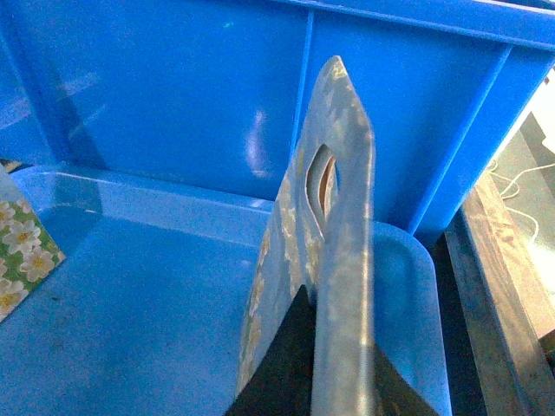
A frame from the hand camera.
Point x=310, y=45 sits 0.182 m from the camera.
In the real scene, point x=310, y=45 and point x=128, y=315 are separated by 0.191 m, point to point.
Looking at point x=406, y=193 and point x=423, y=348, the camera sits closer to point x=423, y=348.
